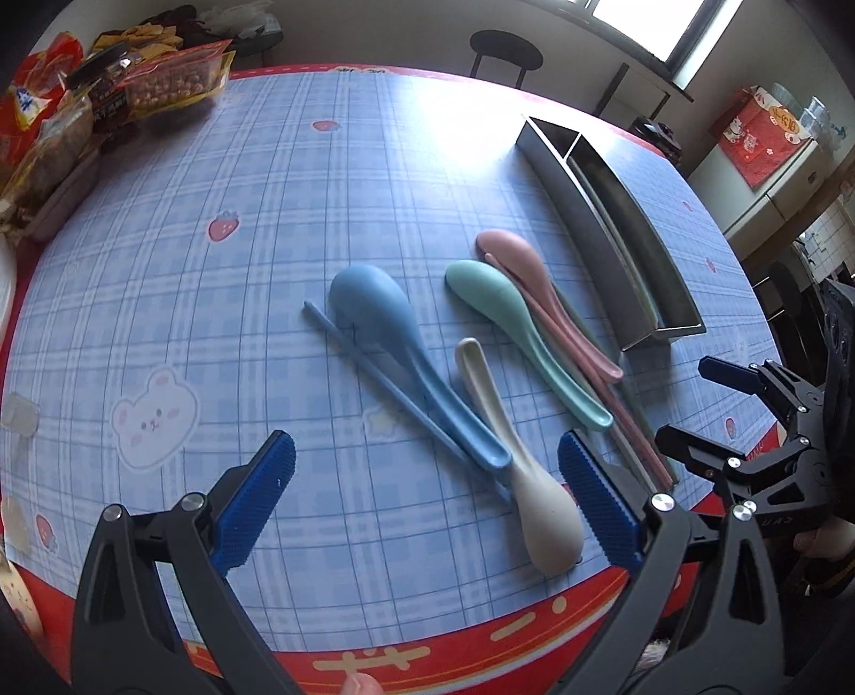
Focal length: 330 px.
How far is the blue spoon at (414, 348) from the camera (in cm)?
18.4
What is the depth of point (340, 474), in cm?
15.3
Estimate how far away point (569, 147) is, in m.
0.34
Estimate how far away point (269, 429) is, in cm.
15.3
